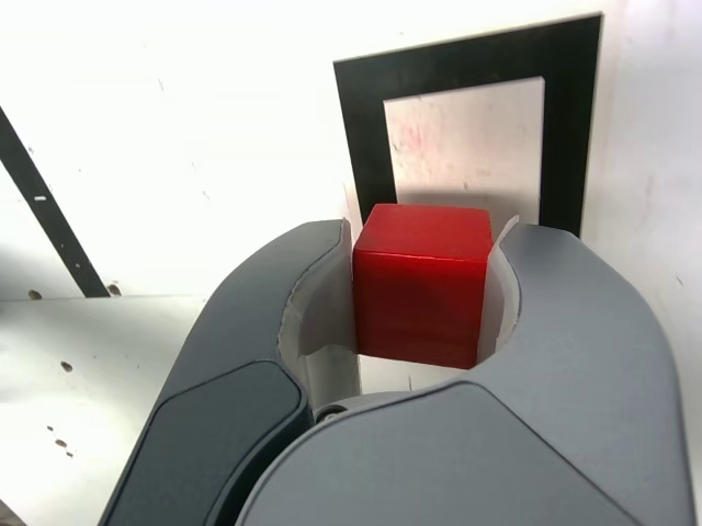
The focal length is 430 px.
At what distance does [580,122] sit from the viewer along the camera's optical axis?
0.166 metres

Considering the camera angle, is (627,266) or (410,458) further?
(627,266)

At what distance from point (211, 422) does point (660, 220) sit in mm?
196

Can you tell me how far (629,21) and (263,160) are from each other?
0.151 meters

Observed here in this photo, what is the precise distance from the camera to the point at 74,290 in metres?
0.272

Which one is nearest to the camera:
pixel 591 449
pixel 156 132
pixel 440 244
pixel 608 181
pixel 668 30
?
pixel 591 449

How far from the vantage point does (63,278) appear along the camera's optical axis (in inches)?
10.57

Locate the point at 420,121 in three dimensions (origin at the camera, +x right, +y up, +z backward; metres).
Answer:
(0.030, 0.059, -0.177)

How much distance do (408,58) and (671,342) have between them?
18.6cm

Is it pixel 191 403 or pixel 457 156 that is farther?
pixel 457 156

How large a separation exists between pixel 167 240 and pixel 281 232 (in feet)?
0.223

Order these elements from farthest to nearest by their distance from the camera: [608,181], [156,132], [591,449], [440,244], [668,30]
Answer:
[156,132], [608,181], [668,30], [440,244], [591,449]

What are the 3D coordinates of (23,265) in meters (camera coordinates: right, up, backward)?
(-0.205, -0.001, -0.268)

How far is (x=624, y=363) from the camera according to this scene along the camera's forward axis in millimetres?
65

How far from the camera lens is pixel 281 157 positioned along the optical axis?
197 mm

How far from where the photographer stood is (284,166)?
19.9 cm

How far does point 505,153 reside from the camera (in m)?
0.178

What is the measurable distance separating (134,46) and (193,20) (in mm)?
32

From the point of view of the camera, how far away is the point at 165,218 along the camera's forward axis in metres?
0.228

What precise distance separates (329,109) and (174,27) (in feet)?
0.235

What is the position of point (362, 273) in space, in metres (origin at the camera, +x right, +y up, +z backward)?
(0.004, -0.003, -0.119)

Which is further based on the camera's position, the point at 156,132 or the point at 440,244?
the point at 156,132

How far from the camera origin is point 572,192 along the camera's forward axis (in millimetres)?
181
